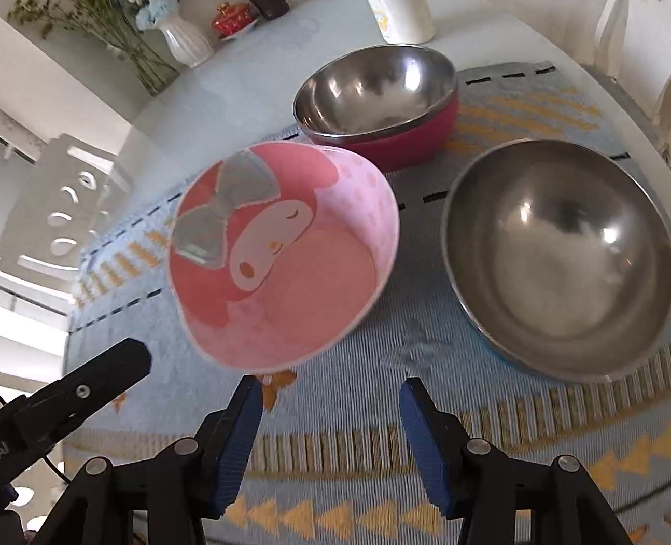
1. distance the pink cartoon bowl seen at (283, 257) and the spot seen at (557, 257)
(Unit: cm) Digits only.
18.5
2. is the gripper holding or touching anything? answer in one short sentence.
no, it isn't holding or touching anything.
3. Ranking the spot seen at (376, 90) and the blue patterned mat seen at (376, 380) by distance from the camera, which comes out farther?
spot seen at (376, 90)
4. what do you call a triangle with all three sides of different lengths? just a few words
a scalene triangle
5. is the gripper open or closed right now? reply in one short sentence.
the gripper is open.
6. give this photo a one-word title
bowls
